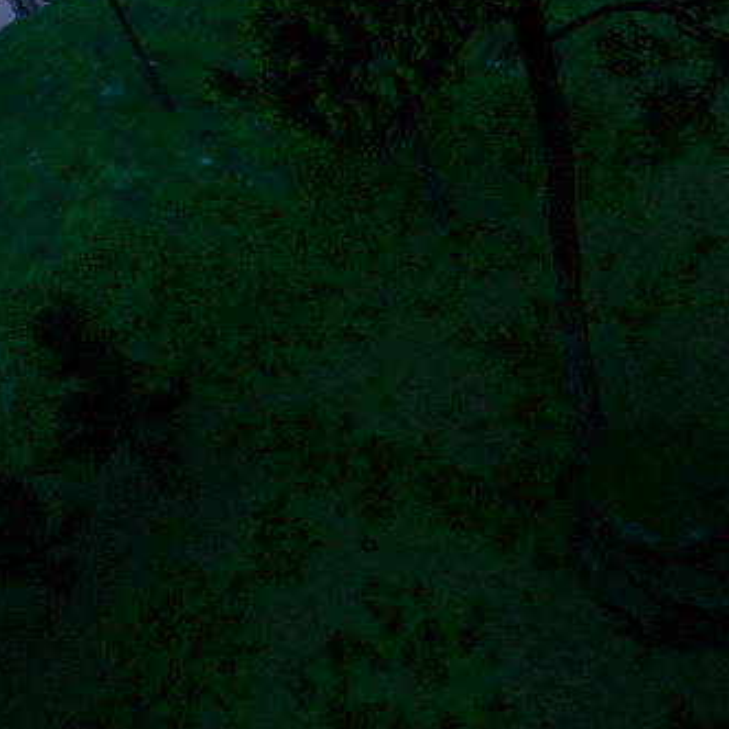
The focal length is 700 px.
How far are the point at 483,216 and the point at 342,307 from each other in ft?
23.3

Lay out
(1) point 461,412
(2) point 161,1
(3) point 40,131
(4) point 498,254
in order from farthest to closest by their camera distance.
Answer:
(2) point 161,1 → (3) point 40,131 → (4) point 498,254 → (1) point 461,412

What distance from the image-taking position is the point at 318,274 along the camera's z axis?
32.8 metres

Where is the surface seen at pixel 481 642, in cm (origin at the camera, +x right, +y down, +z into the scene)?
(275, 688, 2022)

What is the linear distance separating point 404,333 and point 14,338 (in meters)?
20.0

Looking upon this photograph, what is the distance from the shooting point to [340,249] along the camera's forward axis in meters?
33.2

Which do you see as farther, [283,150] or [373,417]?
[283,150]

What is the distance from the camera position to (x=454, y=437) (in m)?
24.9

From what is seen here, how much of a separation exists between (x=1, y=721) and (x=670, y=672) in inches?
704

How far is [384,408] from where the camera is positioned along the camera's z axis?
26730 millimetres

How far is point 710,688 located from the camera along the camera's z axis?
1823 cm

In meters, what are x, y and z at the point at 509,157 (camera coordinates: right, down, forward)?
(6.52, -9.62, 32.88)

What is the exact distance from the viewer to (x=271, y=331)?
31.2 meters

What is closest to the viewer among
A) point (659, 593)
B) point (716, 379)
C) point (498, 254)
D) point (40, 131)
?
point (659, 593)

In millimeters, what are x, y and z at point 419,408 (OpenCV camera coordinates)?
(1763, 1379, 26171)

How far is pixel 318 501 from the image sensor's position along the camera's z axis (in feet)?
81.1

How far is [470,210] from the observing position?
3141 centimetres

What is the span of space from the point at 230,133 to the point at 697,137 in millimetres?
31186

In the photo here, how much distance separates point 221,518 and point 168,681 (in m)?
5.35

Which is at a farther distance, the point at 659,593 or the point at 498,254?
the point at 498,254

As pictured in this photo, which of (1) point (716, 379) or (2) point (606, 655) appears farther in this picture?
(1) point (716, 379)

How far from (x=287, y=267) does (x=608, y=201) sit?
46.0ft

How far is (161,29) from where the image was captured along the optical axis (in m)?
47.8
